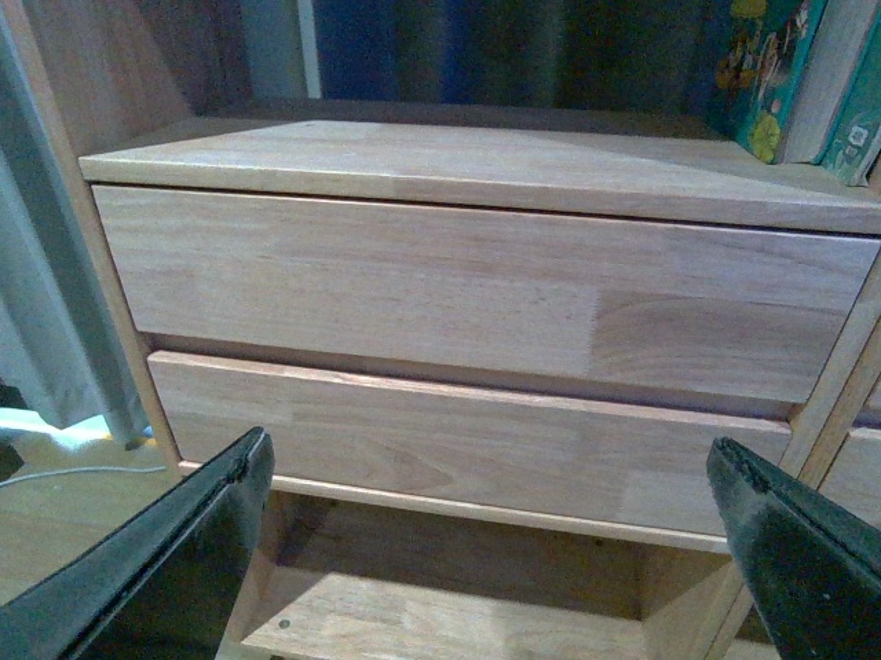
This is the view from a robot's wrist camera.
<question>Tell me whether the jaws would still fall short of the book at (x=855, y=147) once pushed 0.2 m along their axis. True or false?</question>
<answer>True.</answer>
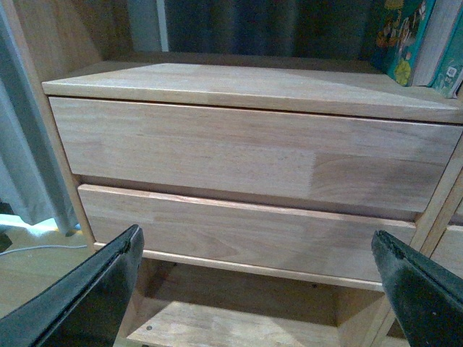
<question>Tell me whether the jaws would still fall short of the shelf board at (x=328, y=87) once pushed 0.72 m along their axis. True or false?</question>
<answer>False.</answer>
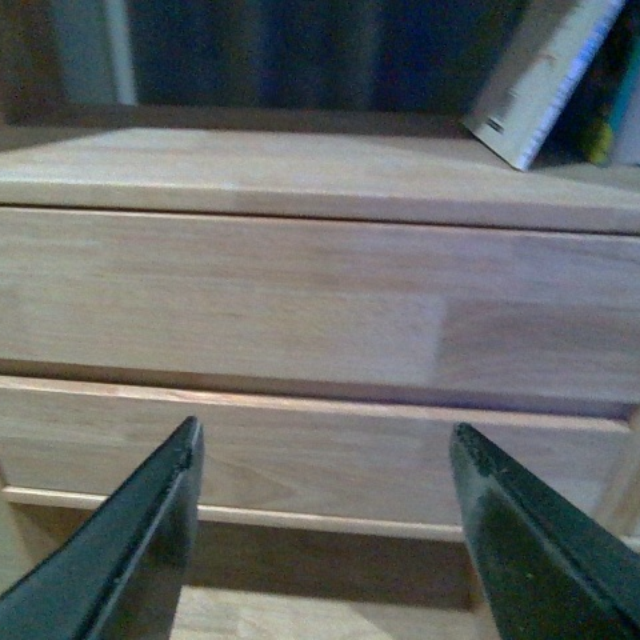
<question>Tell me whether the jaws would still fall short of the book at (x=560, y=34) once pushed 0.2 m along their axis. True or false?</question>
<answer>True.</answer>
